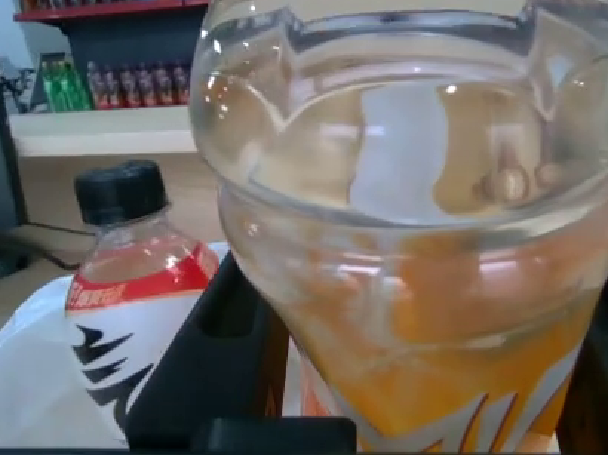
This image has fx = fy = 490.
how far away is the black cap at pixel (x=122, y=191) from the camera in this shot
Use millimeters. ~174 millimeters
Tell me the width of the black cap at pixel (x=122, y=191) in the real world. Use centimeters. ~2.0 centimeters
